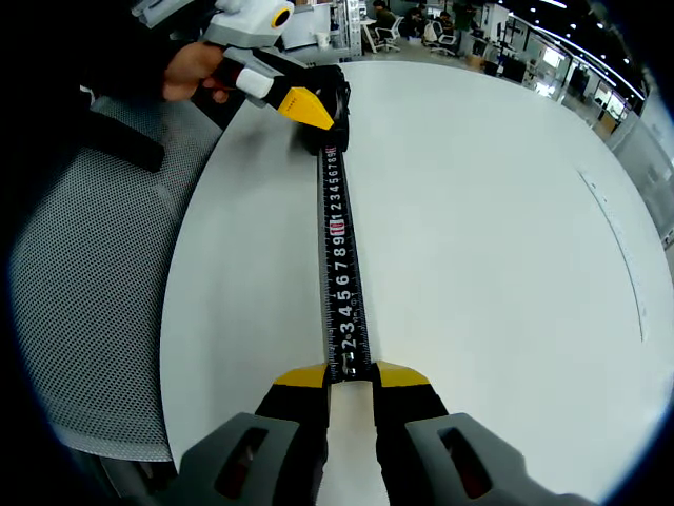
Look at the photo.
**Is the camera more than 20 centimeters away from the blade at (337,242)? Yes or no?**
No.

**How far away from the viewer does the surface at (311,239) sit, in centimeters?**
17.0 centimeters.

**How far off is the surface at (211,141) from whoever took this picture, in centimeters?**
About 26.5 centimeters.

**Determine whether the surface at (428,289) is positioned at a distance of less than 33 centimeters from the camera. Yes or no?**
Yes.

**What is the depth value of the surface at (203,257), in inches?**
Maybe 6.8 inches.

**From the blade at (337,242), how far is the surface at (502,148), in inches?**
roughly 10.4 inches

